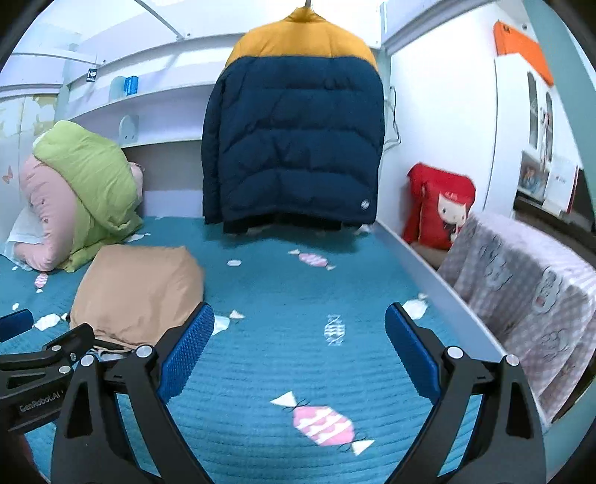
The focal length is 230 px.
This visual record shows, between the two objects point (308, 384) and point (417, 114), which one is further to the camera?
point (417, 114)

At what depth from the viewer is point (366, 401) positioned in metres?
0.31

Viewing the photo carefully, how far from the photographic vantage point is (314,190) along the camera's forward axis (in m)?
0.69

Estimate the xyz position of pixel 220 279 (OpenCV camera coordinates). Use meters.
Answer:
(-0.221, 0.106, 0.625)

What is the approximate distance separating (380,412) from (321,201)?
1.905 feet

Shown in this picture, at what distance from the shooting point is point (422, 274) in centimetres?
61.0

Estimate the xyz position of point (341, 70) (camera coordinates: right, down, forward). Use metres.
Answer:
(0.131, -0.518, 0.542)

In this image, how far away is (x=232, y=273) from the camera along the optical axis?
0.66 m

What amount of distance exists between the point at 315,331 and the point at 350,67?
732mm

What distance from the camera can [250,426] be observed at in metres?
0.26

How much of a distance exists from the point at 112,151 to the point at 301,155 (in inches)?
30.81

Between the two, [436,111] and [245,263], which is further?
[436,111]

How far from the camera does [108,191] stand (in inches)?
24.20

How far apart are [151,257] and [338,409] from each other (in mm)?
482

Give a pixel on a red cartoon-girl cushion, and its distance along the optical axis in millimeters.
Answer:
[440,205], 936 millimeters

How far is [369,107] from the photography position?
566 millimetres

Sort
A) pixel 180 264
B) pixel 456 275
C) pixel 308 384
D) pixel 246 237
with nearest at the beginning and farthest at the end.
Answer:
1. pixel 308 384
2. pixel 180 264
3. pixel 456 275
4. pixel 246 237

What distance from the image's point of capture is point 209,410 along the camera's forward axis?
0.904ft
